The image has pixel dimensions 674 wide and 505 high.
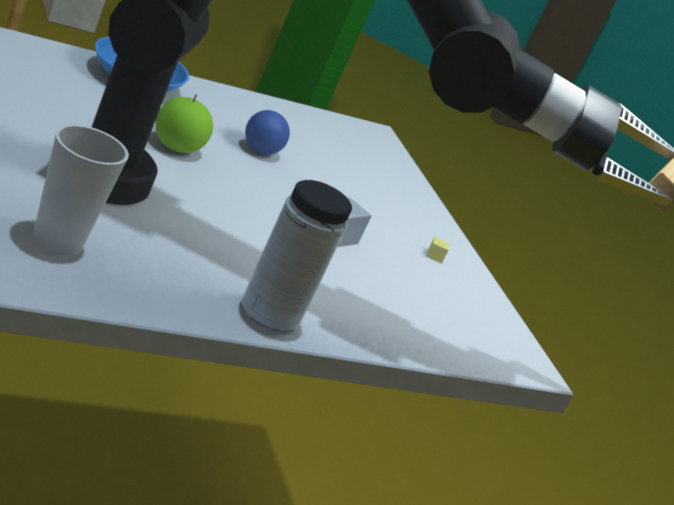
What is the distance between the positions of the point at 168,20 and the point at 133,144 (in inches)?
5.97

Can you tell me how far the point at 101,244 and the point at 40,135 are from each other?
0.692 feet

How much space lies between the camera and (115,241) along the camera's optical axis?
1.300 m

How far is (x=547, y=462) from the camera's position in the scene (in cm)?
260.6

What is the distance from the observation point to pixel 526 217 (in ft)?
12.156

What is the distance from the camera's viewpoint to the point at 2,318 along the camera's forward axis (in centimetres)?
113.6

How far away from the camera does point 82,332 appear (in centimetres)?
117.1

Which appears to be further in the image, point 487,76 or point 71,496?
point 71,496

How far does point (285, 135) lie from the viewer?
1605 millimetres

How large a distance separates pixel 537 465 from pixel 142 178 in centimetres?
145.7

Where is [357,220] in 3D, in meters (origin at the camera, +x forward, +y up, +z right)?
(1.489, 0.037, 0.024)

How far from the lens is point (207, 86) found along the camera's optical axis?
1747 mm

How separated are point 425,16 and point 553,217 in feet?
8.664

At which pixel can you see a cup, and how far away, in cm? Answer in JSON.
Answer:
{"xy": [77, 187], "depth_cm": 119.3}

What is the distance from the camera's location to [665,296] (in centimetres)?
362.1

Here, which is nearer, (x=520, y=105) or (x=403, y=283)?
(x=520, y=105)

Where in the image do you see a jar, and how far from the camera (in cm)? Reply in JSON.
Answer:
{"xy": [296, 255], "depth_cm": 123.1}

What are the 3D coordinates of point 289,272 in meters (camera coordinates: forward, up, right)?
(1.240, -0.019, -0.046)

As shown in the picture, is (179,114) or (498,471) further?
(498,471)
